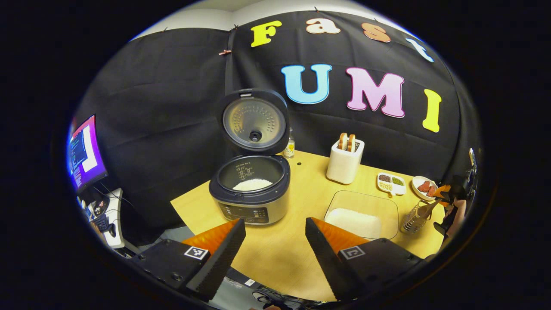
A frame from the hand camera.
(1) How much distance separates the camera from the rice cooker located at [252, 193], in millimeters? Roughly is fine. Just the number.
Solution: 309
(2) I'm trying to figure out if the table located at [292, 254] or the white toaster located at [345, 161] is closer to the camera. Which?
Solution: table
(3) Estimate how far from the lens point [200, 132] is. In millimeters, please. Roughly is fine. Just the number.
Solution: 901
